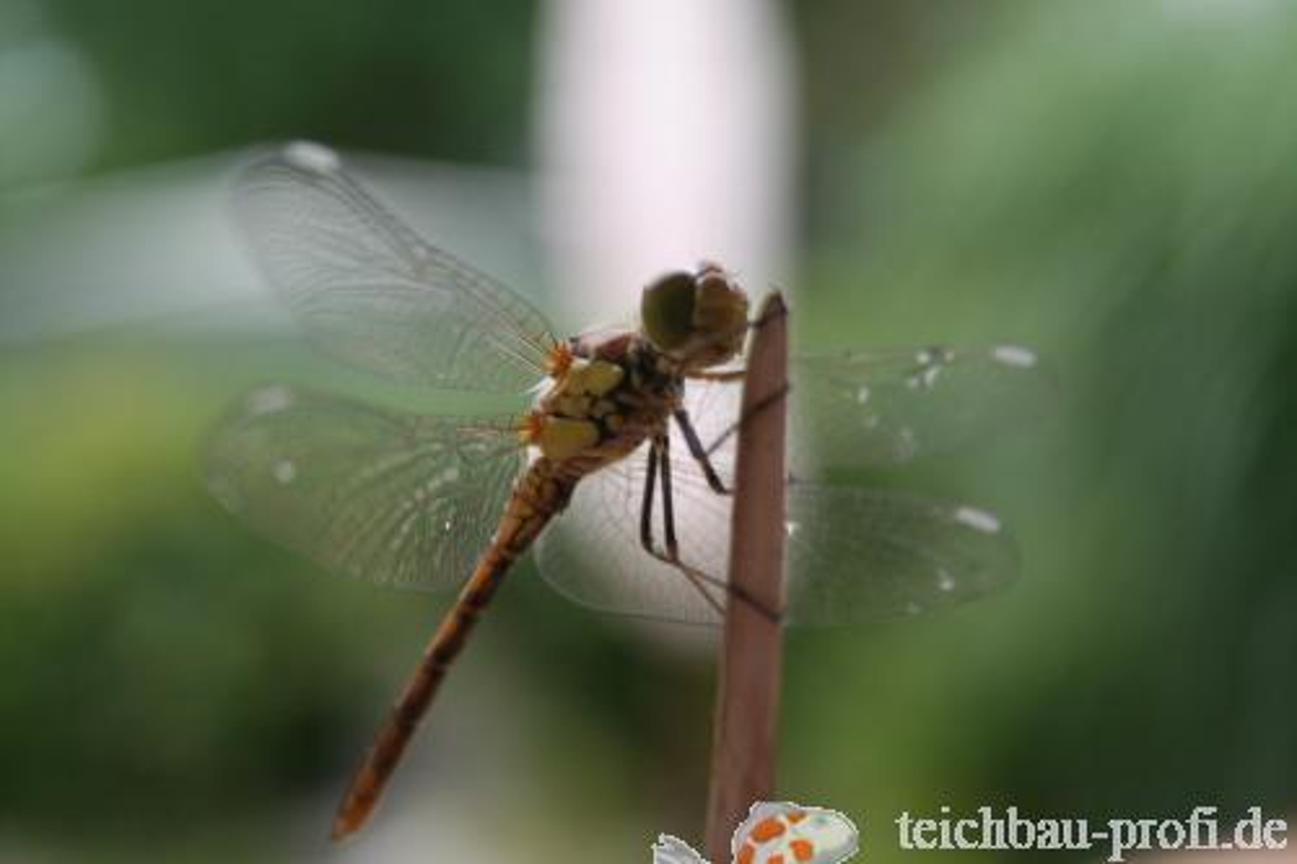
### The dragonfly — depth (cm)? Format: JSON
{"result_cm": 14.4}

